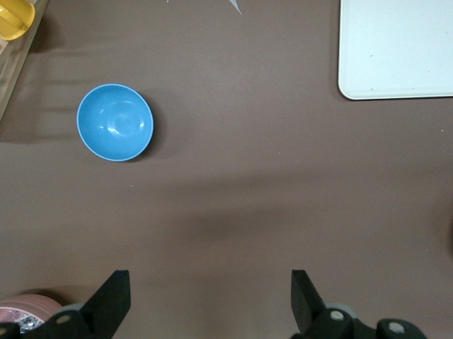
### Sideways move to line up with the blue bowl at [115, 125], please.
Left by 204 mm.

### how far ahead along the gripper direction is the blue bowl at [115, 125]
365 mm.

### To point my fingers straight at the blue bowl at [115, 125], up or down in my image?
Up.

